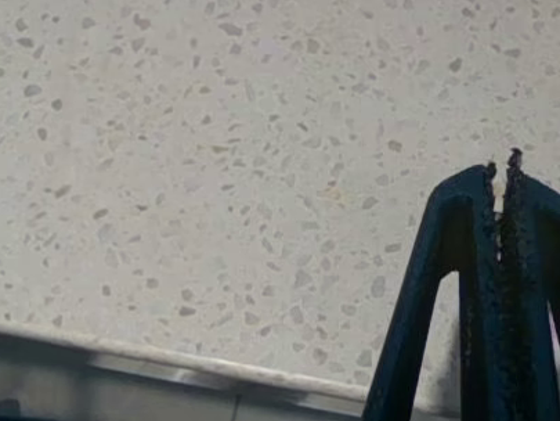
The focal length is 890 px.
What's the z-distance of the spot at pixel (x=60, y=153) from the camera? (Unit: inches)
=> 10 inches
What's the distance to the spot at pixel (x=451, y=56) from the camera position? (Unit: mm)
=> 253 millimetres
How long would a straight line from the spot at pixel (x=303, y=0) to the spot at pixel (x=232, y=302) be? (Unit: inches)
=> 4 inches
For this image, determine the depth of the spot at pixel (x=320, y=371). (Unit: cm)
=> 23 centimetres
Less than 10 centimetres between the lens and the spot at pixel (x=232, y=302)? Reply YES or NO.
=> NO
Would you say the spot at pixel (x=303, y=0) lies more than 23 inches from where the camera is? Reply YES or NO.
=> NO
